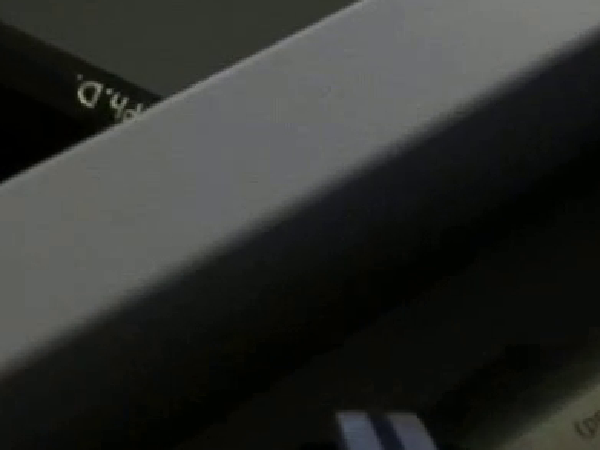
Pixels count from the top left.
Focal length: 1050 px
From the lens, pixel (281, 192) is about 15.7cm away.
From the viewpoint of this photo, pixel (335, 39) is 16.9cm away.
Pixel (212, 51) is more remote from the camera than pixel (269, 284) by 32.1cm.
